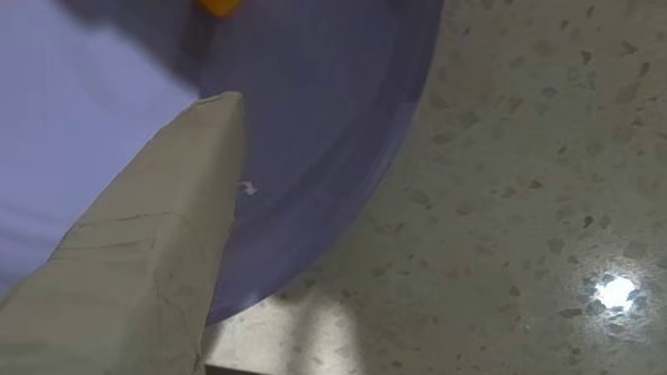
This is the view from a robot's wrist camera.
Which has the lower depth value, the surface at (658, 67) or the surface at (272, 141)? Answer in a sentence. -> The surface at (658, 67) is closer.
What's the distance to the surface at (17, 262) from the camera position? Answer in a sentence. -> It's about 196 millimetres away.
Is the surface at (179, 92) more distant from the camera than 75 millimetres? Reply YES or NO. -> YES.
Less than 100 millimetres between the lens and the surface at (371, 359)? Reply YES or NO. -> NO.
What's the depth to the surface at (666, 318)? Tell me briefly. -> About 165 millimetres from the camera.
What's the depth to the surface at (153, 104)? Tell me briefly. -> Maybe 176 millimetres.
